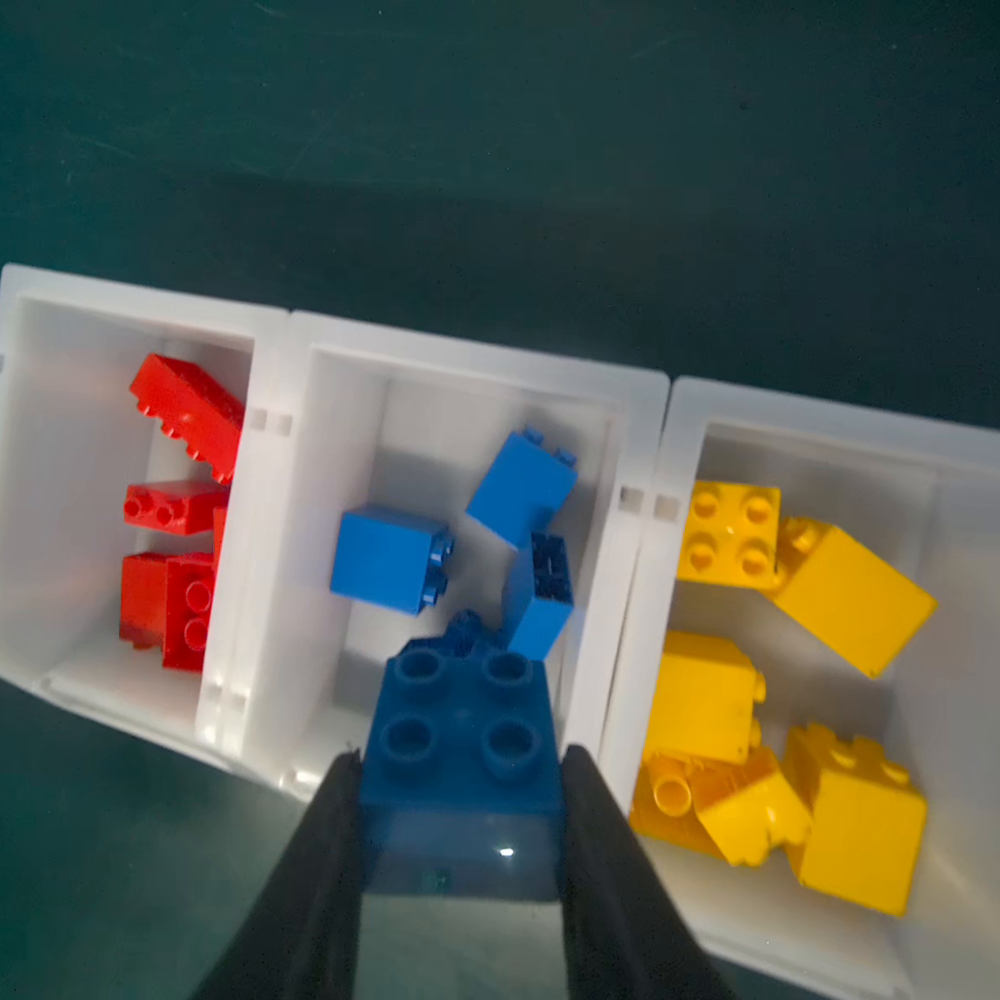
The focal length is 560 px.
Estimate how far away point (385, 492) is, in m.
0.255
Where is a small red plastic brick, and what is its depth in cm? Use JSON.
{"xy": [196, 411], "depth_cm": 24.0}
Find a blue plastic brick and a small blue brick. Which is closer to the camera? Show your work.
Blue plastic brick: at (462, 807), depth ≈ 8.2 cm
Small blue brick: at (396, 547), depth ≈ 22.1 cm
Compare the depths: 8.2 < 22.1
Closer to the camera: blue plastic brick
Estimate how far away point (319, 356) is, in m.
0.185
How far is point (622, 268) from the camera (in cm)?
23.7
